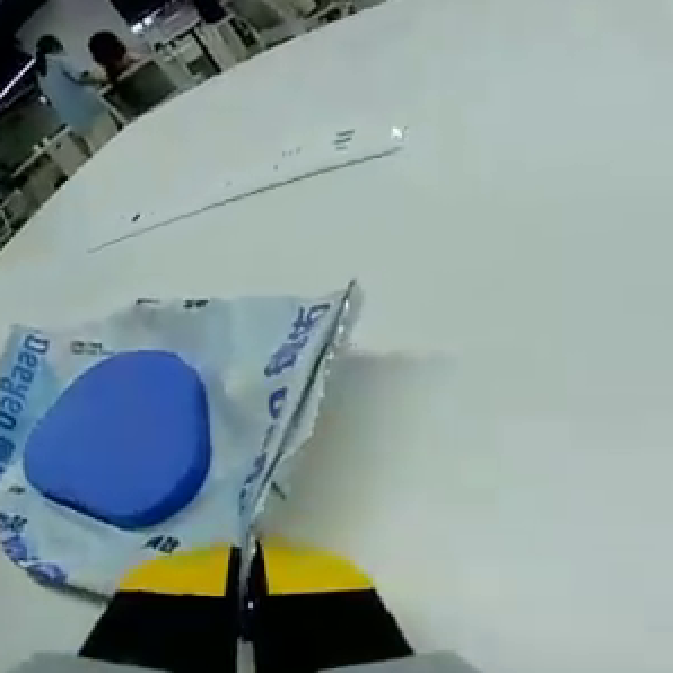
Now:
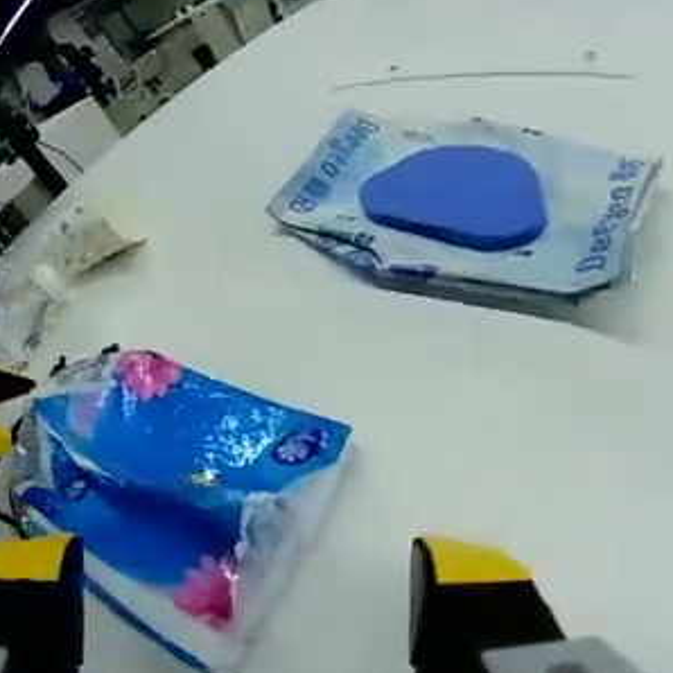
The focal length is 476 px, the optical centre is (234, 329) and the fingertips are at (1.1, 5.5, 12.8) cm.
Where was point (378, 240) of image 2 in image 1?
[29, 525]
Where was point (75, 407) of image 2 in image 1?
out of view
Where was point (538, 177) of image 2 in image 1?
[201, 380]
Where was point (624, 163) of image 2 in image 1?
[300, 323]
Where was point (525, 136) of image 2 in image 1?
[189, 313]
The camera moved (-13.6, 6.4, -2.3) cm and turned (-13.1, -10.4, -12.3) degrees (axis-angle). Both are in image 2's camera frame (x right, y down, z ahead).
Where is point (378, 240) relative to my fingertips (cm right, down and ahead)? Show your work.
In image 1: (29, 525)
Lens distortion: too large to triangulate
Estimated depth: about 22.6 cm
Right of the camera: about 7.1 cm
Down from the camera: about -4.4 cm
From the fingertips = (right, down, depth) - fingertips = (7.1, -4.4, 22.6) - (1.1, 5.5, 12.8) = (6.0, -9.9, 9.8) cm
Between the fingers? no
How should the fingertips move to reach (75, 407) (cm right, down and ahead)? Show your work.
In image 1: out of view, so can't triangulate
Estimated depth: about 21.3 cm
Right of the camera: about -7.5 cm
Down from the camera: about 3.7 cm
From the fingertips = (right, down, depth) - fingertips = (-7.5, 3.7, 21.3) - (1.1, 5.5, 12.8) = (-8.6, -1.8, 8.5) cm
Between the fingers? no
